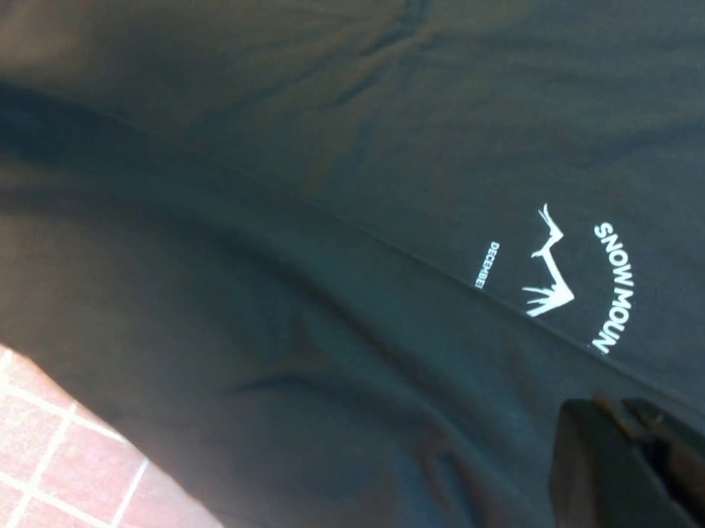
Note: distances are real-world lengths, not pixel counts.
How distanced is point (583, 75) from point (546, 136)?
44 millimetres

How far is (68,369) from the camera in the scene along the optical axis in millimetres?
349

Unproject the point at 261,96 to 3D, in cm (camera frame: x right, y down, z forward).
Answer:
(-5.3, -9.8, 39.2)

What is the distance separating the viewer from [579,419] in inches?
3.90

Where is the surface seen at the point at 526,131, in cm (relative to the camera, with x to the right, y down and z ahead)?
(9.6, -7.3, 36.8)

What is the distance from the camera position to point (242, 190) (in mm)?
372

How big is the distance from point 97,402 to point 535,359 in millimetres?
222

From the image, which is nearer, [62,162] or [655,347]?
[655,347]

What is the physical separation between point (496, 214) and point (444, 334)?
0.237ft

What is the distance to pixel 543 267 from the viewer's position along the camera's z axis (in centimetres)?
34.1

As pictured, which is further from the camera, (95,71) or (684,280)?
(95,71)

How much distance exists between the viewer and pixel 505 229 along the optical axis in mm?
350

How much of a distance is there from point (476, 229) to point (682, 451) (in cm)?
26.8

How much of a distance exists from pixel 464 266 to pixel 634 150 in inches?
4.46

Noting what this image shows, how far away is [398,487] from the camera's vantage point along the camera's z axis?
31.1 centimetres

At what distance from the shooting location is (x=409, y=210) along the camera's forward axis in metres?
0.358

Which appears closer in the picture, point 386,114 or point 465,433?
point 465,433

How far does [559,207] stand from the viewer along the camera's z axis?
0.352 meters

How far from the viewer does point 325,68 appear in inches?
15.52

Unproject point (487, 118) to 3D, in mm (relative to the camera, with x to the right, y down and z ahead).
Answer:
(76, -82, 374)

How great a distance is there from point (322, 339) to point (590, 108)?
0.195m
